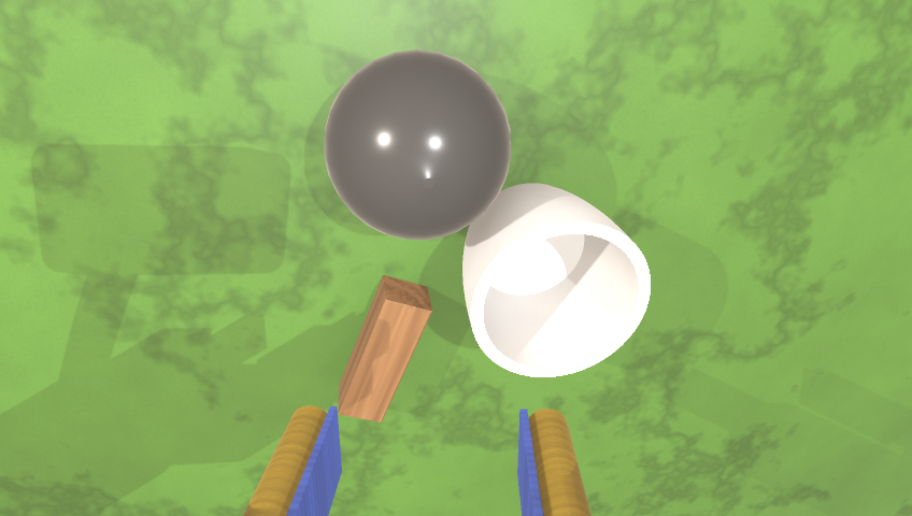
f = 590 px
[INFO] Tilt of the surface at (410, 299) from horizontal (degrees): 90
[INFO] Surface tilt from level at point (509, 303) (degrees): 78
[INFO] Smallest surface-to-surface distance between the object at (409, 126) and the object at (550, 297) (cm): 0.8
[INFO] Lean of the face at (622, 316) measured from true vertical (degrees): 1
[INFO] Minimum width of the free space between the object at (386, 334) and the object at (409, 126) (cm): 3.5
